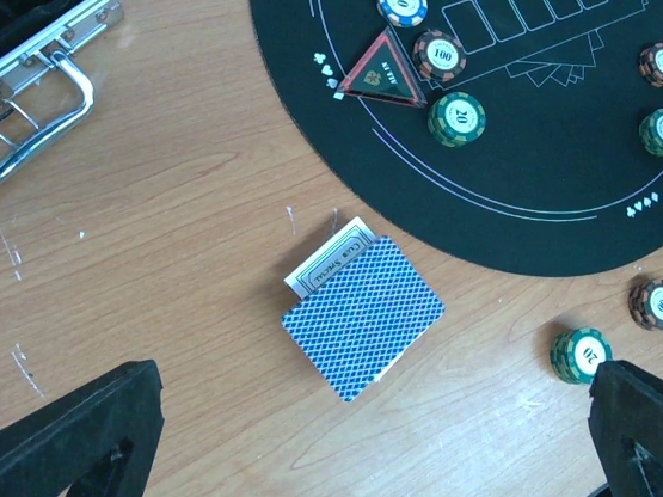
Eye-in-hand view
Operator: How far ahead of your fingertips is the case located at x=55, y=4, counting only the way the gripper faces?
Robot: roughly 23.4 cm
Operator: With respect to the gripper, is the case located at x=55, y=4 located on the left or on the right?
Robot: left
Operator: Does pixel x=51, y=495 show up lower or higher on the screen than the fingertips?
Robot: lower
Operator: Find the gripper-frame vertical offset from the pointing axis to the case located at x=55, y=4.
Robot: up 7.4 cm
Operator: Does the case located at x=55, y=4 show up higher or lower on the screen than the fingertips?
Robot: higher
